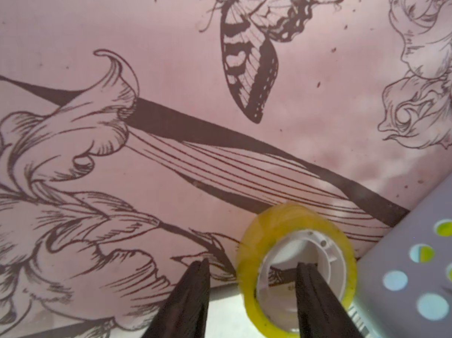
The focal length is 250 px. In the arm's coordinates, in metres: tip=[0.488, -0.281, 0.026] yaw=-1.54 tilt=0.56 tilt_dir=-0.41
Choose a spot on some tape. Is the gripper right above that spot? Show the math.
Tape: at (289, 236)
Going straight down, the gripper lands at: (255, 276)
Error right in the picture ~ 0.012 m
Error up in the picture ~ 0.015 m
Picture right, in the arm's axes = (cos(yaw), sin(yaw)) = (cos(-1.54), sin(-1.54)) = (0.031, -1.000)
Picture up, in the arm's axes = (-sin(yaw), cos(yaw)) = (1.000, 0.031)
Move = error right * picture right + error up * picture up = 0.012 * (0.031, -1.000) + 0.015 * (1.000, 0.031) = (0.015, -0.012) m
Target = tip + move = (0.488, -0.281) + (0.015, -0.012) = (0.503, -0.293) m
Length of the move = sqrt(0.015**2 + (-0.012)**2) = 0.019 m
Lined up (within 0.02 m)? 0.019 < 0.02, so yes
